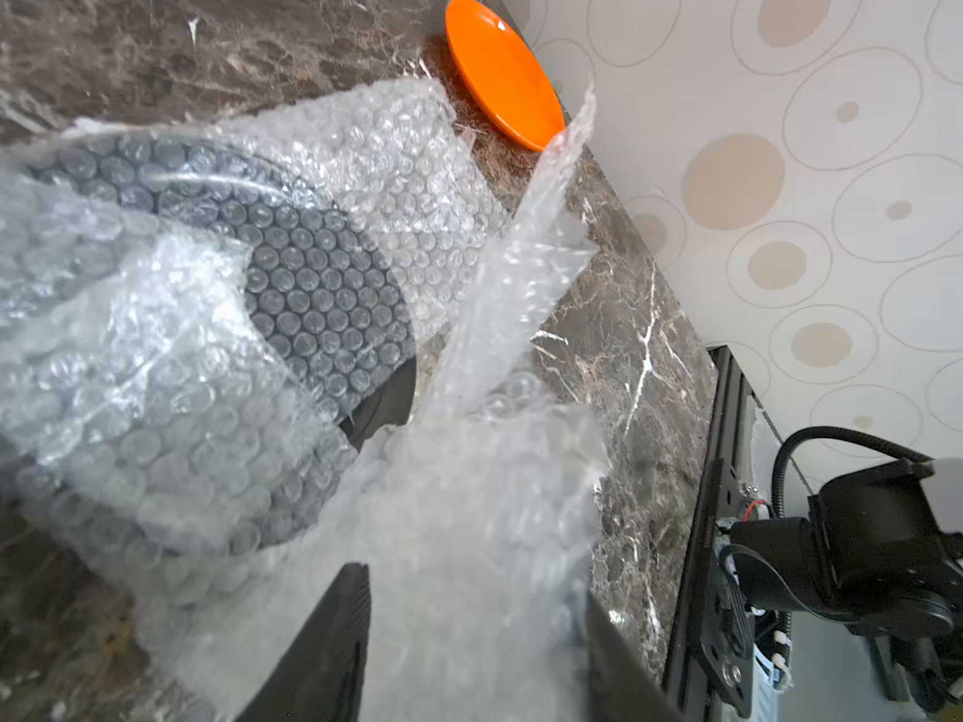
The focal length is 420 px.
**Question:** How much more forward travel do the fingers need to be level with the orange plate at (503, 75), in cm? Roughly is fine.
**Answer:** For the fingertips to be even with the orange plate, the arm must advance 40 cm.

**Question:** Which way, and how far, should the hand shift sideways to be centered on the orange plate, in cm? Roughly is fine.
**Answer:** Compared with the fingertips, the orange plate sits off to the side by 5 cm to the right.

**Question:** In the gripper's own coordinates, how far up or down is the orange plate from its approach axis, in cm? Roughly is fine.
**Answer:** Measured in the wrist cam image, the orange plate's vertical distance from the end effector's aim line is 13 cm up.

